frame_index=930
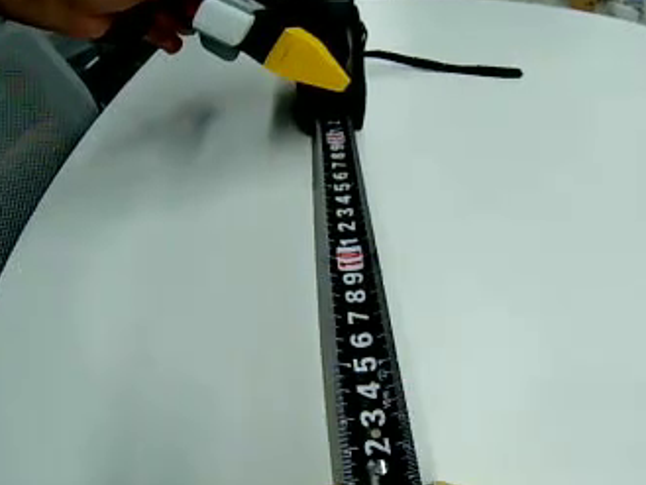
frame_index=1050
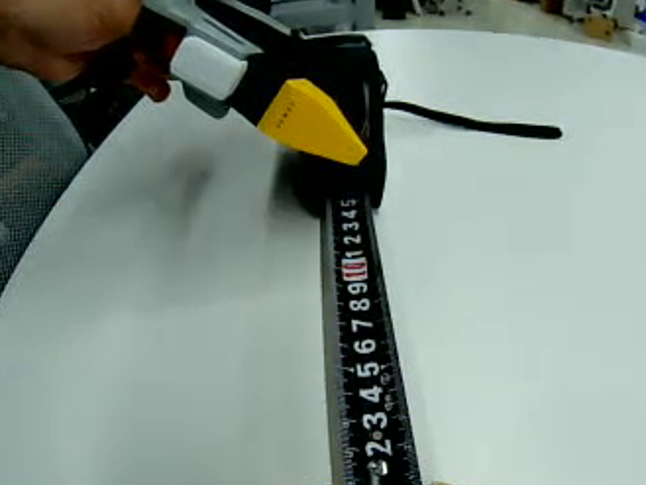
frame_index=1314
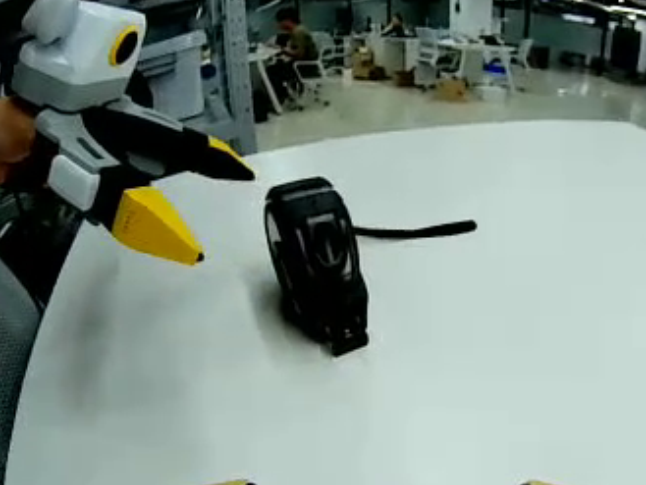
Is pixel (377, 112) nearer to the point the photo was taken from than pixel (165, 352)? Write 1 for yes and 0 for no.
0
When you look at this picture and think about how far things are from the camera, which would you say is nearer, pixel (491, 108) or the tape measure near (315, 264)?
tape measure near (315, 264)
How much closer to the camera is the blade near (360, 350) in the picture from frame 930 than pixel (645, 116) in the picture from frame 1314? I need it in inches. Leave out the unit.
127.1
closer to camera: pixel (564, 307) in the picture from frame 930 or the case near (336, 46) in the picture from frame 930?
pixel (564, 307) in the picture from frame 930
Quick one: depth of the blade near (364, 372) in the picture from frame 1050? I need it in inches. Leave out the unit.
5.2
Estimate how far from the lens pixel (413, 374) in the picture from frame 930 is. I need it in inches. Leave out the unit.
5.8
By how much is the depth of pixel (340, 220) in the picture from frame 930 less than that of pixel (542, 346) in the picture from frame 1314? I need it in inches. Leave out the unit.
1.7
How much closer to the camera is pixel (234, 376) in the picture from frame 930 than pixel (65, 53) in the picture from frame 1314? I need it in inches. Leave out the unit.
1.1
